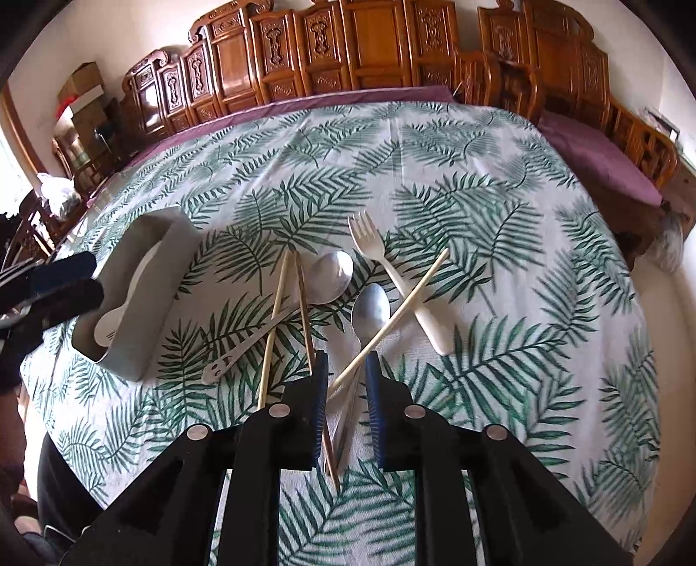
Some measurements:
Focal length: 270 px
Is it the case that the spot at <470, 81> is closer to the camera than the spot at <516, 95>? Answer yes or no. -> no
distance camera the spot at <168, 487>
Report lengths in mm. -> approximately 45 mm
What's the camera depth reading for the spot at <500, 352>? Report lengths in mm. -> approximately 180 mm
